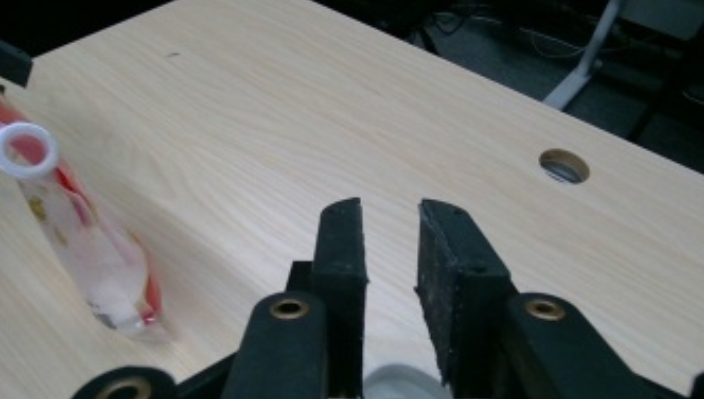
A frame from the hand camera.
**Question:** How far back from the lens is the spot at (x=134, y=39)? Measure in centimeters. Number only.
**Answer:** 56.5

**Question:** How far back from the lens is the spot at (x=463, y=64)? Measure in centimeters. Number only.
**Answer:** 166.6

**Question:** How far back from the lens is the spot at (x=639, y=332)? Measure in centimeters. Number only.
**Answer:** 34.3

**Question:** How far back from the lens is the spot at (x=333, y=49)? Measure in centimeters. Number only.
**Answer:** 57.3

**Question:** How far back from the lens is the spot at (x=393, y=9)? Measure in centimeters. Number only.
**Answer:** 165.5

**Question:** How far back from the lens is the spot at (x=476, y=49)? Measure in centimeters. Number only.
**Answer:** 172.5

